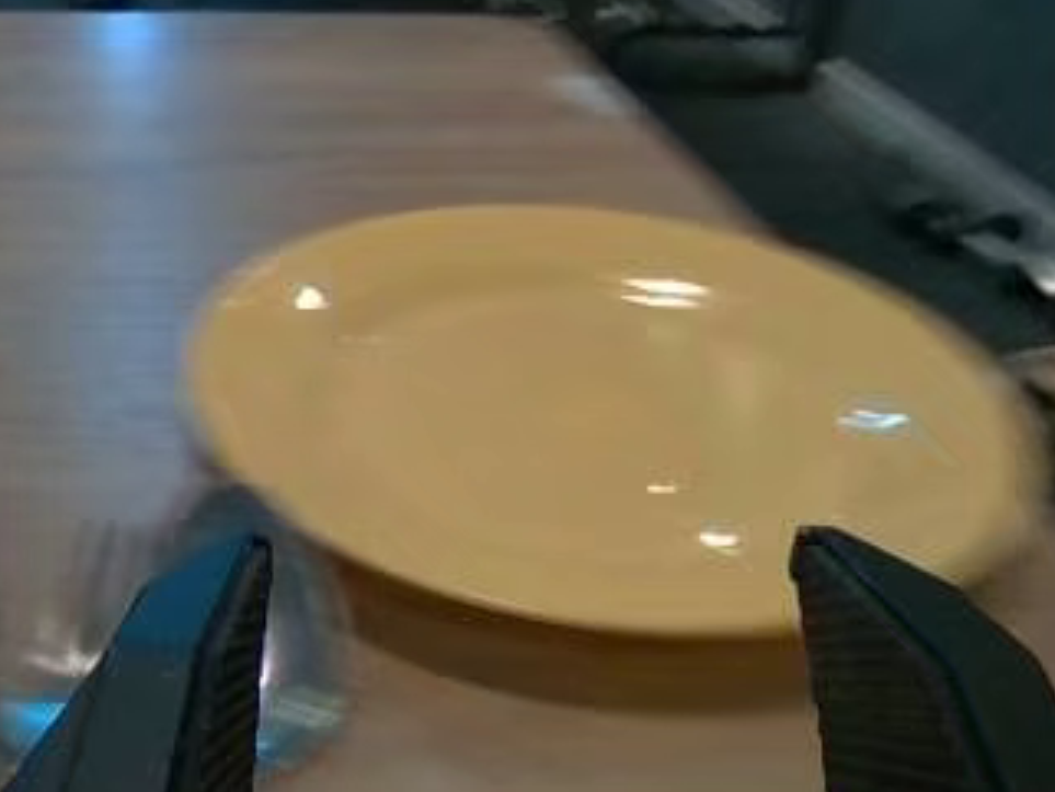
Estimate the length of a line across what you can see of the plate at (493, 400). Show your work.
Physical span ≈ 20.6 cm
Edges: (188, 347), (1043, 496)
Apparent span = √((1043 - 188)² + (496 - 347)²) = 868 px
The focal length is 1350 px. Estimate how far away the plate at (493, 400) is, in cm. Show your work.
Distance from the camera = focal length × physical span / apparent span = 1350 × 20.6 / 868 = 32.0 cm
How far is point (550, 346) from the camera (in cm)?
36.7
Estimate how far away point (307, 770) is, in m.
0.235
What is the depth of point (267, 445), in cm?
31.0
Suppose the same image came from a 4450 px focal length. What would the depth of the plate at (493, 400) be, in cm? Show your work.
Distance from the camera = focal length × physical span / apparent span = 4450 × 20.6 / 868 = 105.6 cm
